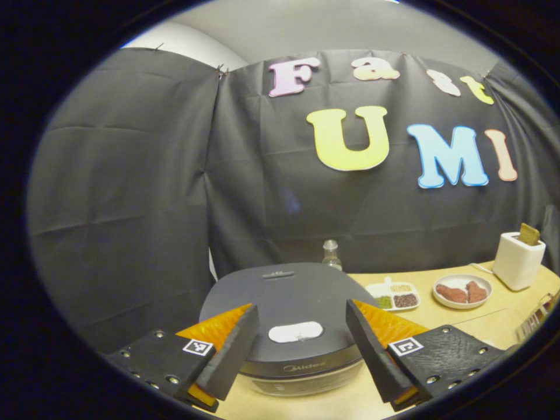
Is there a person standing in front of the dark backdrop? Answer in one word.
No
Camera-to-pixel column 420, row 275 range? I need it in millimeters. Number only.
493
I need the actual distance from pixel column 437, row 323 to pixel column 417, row 268, not the on-screen one. I need it in millimeters. Number only.
415
Is the rice cooker located at column 294, row 306 out past 300 mm from the camera? (Y/N)
N.
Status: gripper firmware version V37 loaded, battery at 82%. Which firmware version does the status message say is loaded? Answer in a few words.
Version V37
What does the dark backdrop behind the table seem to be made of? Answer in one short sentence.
It seems to be made of black fabric.
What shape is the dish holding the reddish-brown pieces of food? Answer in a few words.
Round and shallow
The rice cooker located at column 294, row 306 from pixel column 424, row 255, distance? I need it in millimeters. Number only.
676
